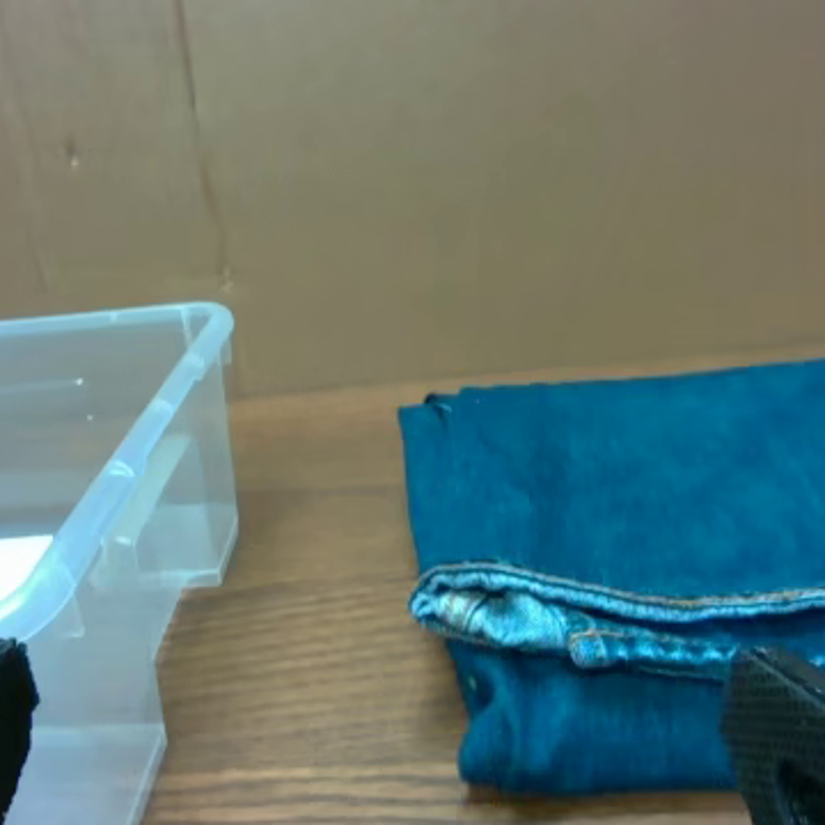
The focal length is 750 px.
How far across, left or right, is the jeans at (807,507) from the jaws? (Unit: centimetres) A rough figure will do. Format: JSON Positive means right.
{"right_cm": 19}

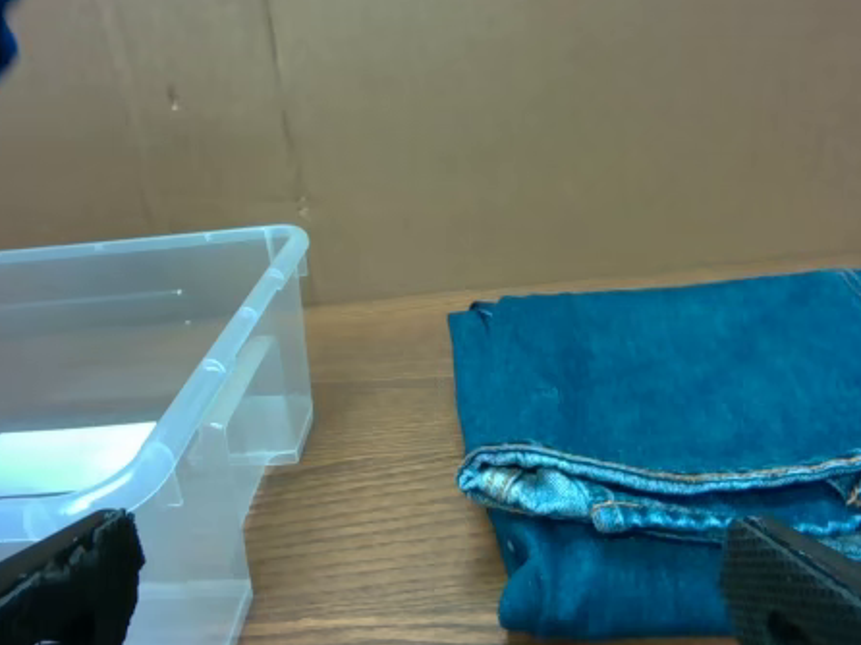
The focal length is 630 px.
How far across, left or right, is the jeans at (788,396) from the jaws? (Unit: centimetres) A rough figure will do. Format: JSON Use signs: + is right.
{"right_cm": 19}

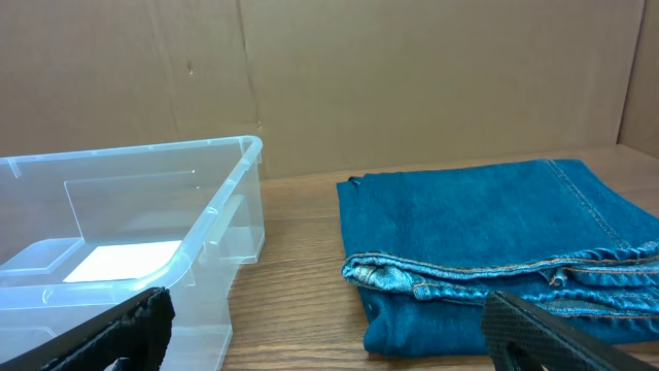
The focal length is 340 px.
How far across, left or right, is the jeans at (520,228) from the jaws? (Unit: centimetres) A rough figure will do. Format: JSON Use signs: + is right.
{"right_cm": 19}

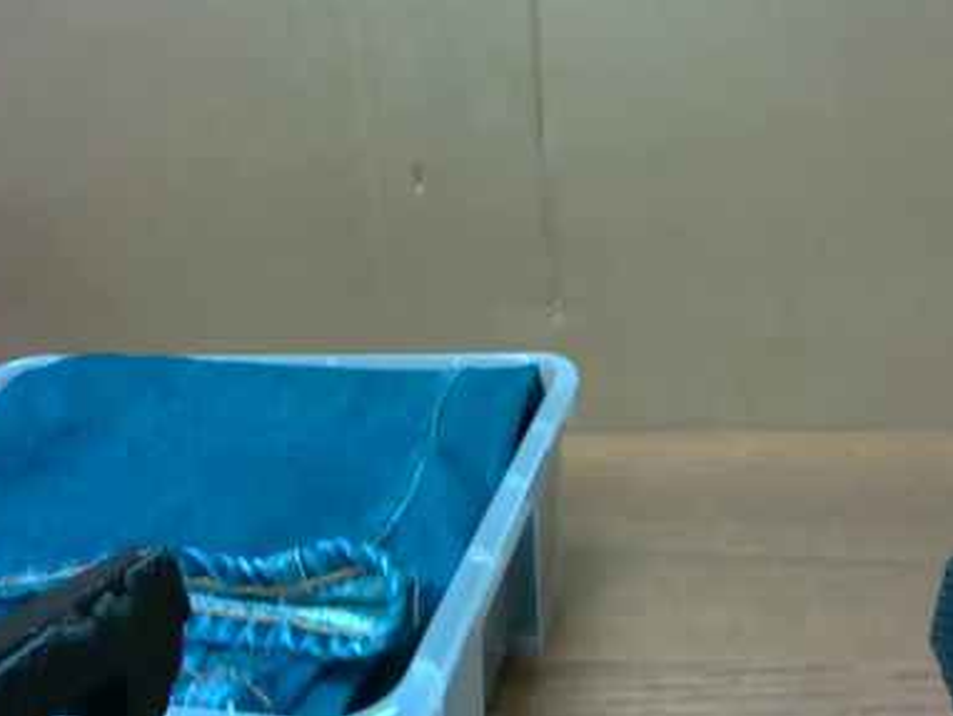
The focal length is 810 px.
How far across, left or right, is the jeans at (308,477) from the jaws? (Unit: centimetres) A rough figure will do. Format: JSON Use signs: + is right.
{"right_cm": -12}

